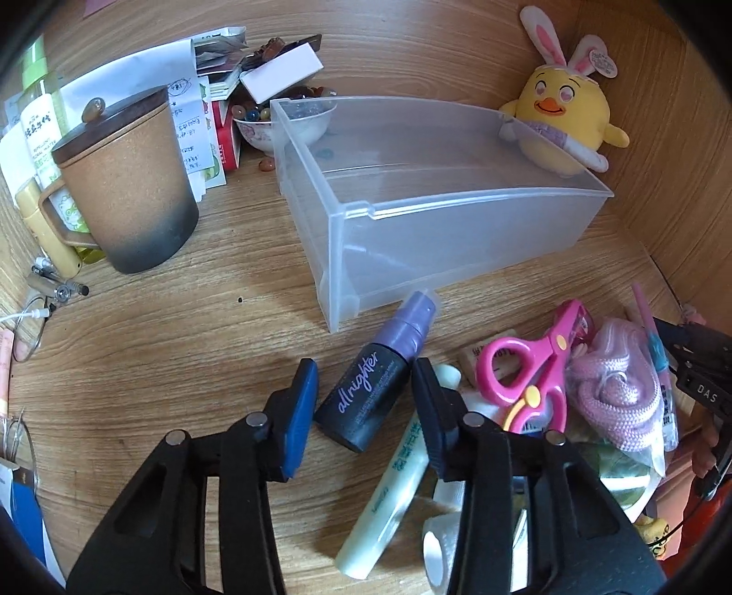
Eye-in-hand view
If the picture were rotated 90 degrees to the right, would the purple cap at column 405, row 331 sit above or below the yellow chick plush?
above
Which side of the pale green tube needs a block so the brown mug can't slide sideways into it, right or left, from the camera's view?
left
Suppose the brown mug is moved to where the yellow chick plush now sits. Which way does it go in the image, left or right?
right
A time-of-flight sensor at the camera times light round trips. Which gives the shorter round trip: the pale green tube or the purple cap at column 405, row 331?
the pale green tube
Rebuilding this photo as paper cutout layers, should the black spray bottle at column 352, row 414 be placed behind the yellow chick plush?
no
